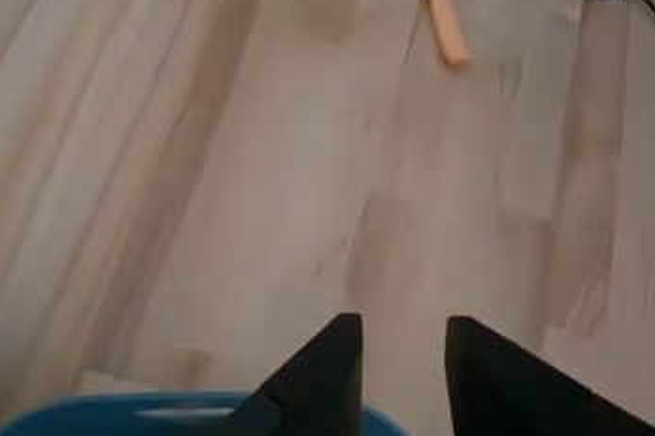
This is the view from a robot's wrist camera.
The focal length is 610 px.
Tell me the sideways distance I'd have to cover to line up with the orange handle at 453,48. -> 0.061 metres to the right.
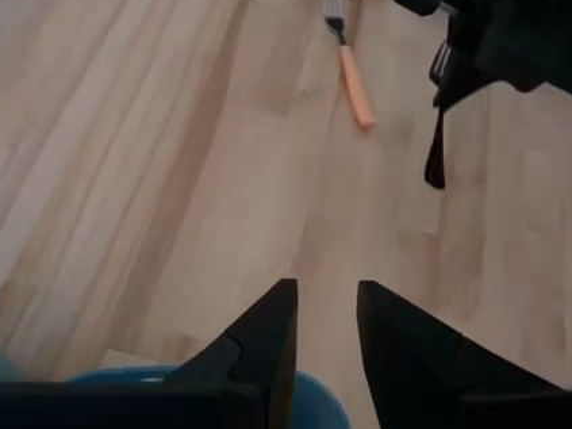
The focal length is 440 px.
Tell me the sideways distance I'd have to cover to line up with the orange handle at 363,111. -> 0.063 metres to the right.
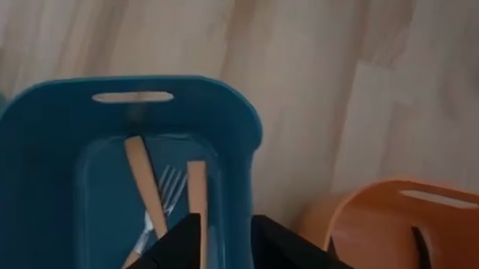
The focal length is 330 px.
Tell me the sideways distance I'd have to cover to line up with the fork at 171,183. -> 0.041 metres to the left.
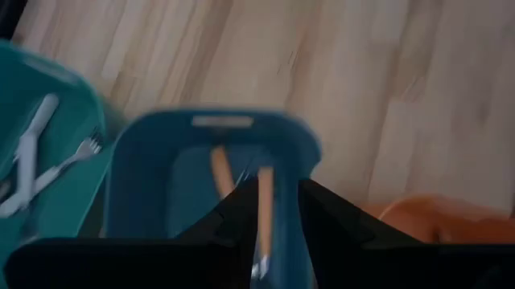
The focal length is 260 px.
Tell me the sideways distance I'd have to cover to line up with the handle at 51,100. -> 0.280 metres to the left.
